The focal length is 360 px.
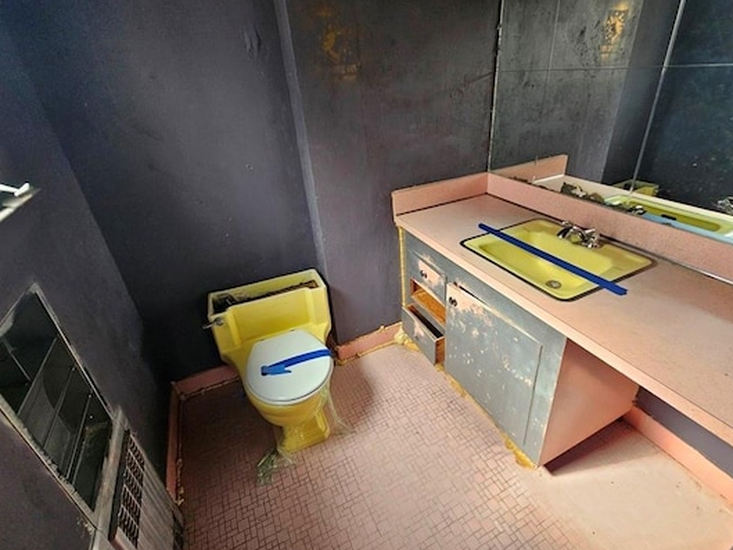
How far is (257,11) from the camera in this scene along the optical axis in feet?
4.28

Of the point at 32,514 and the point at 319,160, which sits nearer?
the point at 32,514

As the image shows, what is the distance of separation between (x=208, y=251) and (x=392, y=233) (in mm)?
880

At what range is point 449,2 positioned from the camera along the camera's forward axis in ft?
4.63

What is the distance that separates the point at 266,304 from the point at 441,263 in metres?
0.84

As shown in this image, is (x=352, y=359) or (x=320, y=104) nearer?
(x=320, y=104)

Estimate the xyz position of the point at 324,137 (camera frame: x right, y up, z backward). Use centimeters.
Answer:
(-17, 57, -146)

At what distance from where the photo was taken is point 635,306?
3.26ft

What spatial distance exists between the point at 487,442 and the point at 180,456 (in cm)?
133

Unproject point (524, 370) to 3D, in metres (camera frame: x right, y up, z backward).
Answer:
(0.55, -0.32, -1.23)

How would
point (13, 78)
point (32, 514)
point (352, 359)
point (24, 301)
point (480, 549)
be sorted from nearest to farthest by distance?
1. point (32, 514)
2. point (24, 301)
3. point (13, 78)
4. point (480, 549)
5. point (352, 359)

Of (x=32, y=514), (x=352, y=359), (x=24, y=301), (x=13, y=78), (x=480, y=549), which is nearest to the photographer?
(x=32, y=514)

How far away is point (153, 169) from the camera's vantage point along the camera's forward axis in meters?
1.42

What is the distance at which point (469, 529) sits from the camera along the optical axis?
1288 mm

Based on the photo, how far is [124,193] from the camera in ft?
4.63

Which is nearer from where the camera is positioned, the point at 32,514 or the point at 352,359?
the point at 32,514

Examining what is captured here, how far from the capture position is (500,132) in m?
1.74

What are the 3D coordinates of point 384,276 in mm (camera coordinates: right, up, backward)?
(101, -2, -1924)

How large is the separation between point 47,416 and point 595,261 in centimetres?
162

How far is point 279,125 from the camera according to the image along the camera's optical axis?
1.52 m

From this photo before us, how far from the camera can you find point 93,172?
4.40 feet

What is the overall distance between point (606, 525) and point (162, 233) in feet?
6.64

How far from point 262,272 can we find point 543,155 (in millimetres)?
1456
